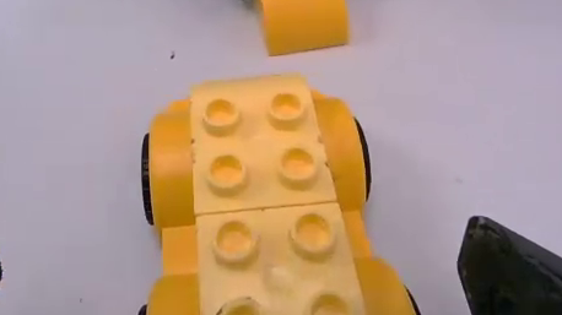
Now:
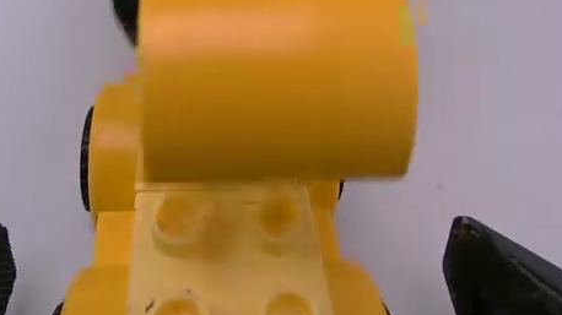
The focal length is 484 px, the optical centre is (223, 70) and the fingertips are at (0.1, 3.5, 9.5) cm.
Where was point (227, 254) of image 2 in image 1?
[276, 265]
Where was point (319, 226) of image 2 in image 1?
[350, 230]
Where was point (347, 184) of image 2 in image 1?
[373, 184]
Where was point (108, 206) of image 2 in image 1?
[170, 223]
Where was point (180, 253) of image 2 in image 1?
[239, 266]
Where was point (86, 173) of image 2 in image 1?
[148, 195]
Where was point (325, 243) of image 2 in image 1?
[356, 245]
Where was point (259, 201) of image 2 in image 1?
[298, 219]
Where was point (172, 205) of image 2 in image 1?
[227, 227]
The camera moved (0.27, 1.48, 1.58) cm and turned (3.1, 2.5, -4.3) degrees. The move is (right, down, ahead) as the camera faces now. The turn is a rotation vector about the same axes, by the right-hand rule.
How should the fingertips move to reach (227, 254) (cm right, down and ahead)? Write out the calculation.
In image 1: (276, 265)
Lens distortion: small
Corrected for the turn = (276, 265) rotated by (-3.1, -2.5, 4.3) degrees = (240, 298)
Shift in y = 298 - 254 = 44 px
Pixels from centre = 298 - 70 = 228 px
Depth = (focal length · move down - pixels from centre · move ahead) / shift = (484 · 1.48 - 228 · 1.58) / 44 = (716.32 - 360.24) / 44 = 356.08 / 44 = 8.1 cm
Right of the camera = (x - centre x) · depth / focal length = (227 - 223) · 8.1 / 484 = 0.1 cm
Down from the camera = (y - centre y) · depth / focal length = (254 - 70) · 8.1 / 484 = 3.1 cm
From the fingertips = (right, down, depth) - fingertips = (0.1, 3.1, 8.1) - (0.1, 3.5, 9.5) = (0.0, -0.4, -1.4) cm
Between the fingers? yes
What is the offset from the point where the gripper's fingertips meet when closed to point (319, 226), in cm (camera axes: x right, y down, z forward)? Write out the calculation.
In image 1: (350, 230)
Lens distortion: small
Corrected for the turn = (350, 230) rotated by (-3.1, -2.5, 4.3) degrees = (317, 266)
Shift in y = 266 - 226 = 40 px
Pixels from centre = 266 - 70 = 196 px
Depth = (focal length · move down - pixels from centre · move ahead) / shift = (484 · 1.48 - 196 · 1.58) / 40 = (716.32 - 309.68) / 40 = 406.64 / 40 = 10.2 cm
Right of the camera = (x - centre x) · depth / focal length = (319 - 223) · 10.2 / 484 = 2.0 cm
Down from the camera = (y - centre y) · depth / focal length = (226 - 70) · 10.2 / 484 = 3.3 cm
From the fingertips = (right, down, depth) - fingertips = (2.0, 3.3, 10.2) - (0.1, 3.5, 9.5) = (1.9, -0.2, 0.7) cm
Between the fingers? maybe
